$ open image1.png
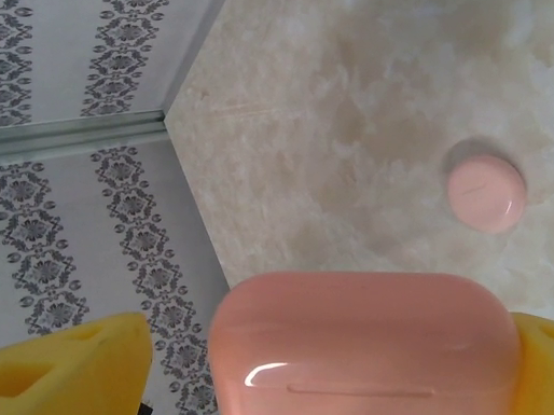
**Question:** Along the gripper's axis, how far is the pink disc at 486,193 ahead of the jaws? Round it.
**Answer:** 6 inches

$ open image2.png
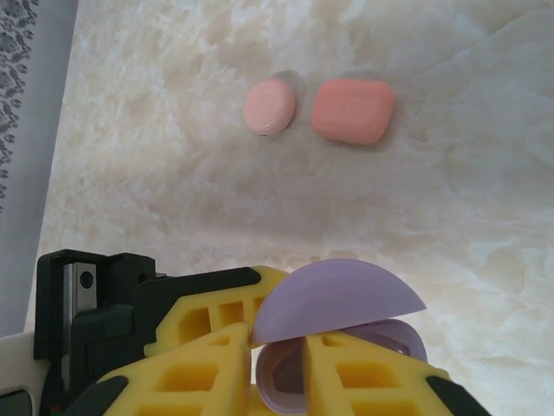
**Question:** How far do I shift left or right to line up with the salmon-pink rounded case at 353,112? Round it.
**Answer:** right: 2 inches

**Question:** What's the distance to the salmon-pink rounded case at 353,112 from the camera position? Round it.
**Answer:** 9 inches

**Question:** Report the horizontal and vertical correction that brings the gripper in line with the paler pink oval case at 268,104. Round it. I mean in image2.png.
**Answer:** left: 0 inches, up: 1 inch

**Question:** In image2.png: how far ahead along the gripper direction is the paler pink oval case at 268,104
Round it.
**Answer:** 9 inches

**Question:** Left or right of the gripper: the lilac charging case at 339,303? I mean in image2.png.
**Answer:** right

